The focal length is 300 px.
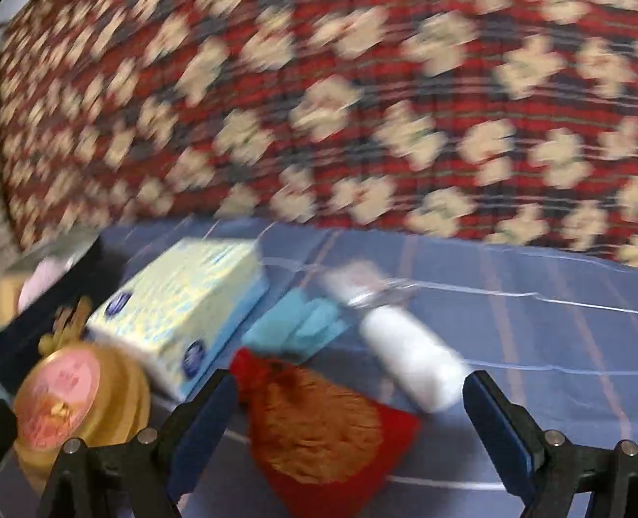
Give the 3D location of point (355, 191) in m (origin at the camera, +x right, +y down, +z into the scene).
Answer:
(0.044, -0.084, 0.366)

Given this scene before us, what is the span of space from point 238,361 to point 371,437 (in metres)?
0.093

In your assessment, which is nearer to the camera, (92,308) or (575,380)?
(575,380)

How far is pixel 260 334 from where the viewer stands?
0.660 feet

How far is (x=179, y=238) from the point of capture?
407 mm

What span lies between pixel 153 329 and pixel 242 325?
0.089m

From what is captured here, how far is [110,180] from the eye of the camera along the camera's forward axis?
450mm

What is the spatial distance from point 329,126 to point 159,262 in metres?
0.231

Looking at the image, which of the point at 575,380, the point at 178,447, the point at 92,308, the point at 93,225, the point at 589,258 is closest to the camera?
the point at 178,447

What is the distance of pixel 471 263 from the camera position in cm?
29.9

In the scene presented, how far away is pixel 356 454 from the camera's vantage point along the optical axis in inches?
4.50

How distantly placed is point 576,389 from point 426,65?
1.085 feet

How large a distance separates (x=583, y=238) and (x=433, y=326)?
10.90 inches

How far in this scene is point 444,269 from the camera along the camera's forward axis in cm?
29.1

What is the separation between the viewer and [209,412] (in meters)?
0.087

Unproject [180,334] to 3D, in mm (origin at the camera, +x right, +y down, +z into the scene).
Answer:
(-87, 44, 170)

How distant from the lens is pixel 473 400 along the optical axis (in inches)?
3.59

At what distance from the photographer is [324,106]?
0.312m

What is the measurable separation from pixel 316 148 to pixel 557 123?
28.9 centimetres

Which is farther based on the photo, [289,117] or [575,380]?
[289,117]

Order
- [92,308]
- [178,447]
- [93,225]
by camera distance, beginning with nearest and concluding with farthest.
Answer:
[178,447]
[92,308]
[93,225]

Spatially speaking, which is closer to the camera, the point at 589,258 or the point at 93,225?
the point at 589,258

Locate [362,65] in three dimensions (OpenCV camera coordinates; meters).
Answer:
(0.040, -0.211, 0.276)
